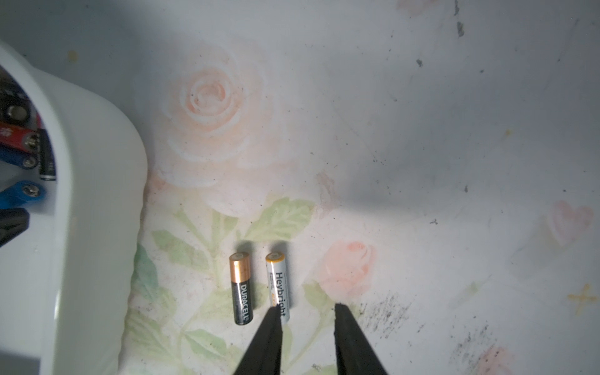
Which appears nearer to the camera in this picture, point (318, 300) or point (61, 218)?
point (61, 218)

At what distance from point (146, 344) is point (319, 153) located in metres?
0.197

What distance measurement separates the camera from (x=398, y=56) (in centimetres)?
14.2

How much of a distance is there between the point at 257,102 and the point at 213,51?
1.60 inches

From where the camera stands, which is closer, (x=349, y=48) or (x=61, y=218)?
(x=61, y=218)

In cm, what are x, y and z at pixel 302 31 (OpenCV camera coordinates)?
(0.1, -9.9, 13.8)

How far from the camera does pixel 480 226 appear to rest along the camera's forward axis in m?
0.163

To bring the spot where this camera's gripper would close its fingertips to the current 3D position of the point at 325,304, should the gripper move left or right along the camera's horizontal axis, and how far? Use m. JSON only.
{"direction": "right", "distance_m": 0.019}

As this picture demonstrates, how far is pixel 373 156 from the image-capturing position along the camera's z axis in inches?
5.98

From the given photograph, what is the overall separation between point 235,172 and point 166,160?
4.9 cm

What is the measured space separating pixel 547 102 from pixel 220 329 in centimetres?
29.1

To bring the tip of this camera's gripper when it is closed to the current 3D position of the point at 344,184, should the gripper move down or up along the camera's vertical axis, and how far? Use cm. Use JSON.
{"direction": "up", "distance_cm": 5.6}

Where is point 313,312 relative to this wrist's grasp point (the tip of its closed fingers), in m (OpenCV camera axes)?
(0.009, 0.039, 0.073)

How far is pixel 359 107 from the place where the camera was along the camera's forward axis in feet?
0.481

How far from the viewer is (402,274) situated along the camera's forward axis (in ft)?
0.546

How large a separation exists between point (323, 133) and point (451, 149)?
0.094m

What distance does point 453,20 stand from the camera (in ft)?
0.459

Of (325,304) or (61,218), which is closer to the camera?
(61,218)

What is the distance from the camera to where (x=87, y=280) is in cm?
10.4

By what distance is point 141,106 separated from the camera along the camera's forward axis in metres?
0.142

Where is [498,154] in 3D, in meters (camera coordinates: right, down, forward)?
(0.145, -0.026, 0.155)

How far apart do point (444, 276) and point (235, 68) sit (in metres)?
0.212

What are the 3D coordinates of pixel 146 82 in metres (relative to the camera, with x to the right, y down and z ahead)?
(-0.103, -0.068, 0.140)

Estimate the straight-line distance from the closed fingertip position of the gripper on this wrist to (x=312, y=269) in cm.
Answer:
6.9

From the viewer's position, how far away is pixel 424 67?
0.144 m
